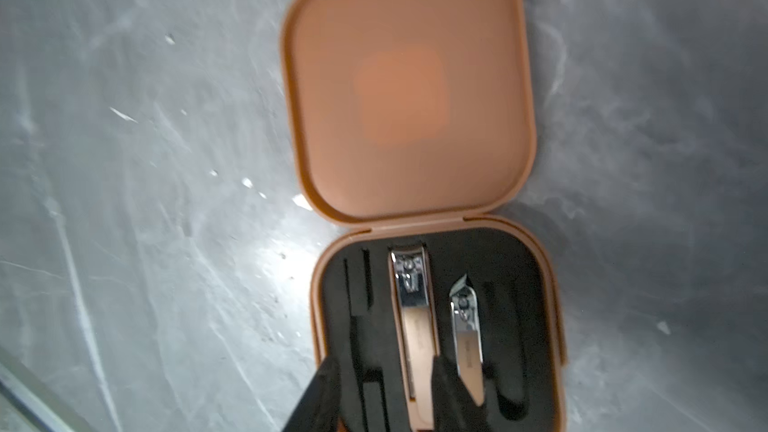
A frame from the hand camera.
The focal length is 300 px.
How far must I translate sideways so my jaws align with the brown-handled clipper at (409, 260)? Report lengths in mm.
16 to the right
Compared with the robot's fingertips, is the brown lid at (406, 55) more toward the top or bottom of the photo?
top
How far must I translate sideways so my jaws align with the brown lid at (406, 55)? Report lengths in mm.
15 to the right
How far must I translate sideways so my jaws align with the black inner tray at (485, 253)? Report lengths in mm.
48 to the right
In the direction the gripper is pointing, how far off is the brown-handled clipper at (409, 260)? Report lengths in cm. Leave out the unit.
4.8
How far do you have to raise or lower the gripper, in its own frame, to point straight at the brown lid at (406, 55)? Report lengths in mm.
82 up
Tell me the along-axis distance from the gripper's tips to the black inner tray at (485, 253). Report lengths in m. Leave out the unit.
0.046
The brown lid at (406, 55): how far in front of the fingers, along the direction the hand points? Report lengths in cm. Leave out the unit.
8.6
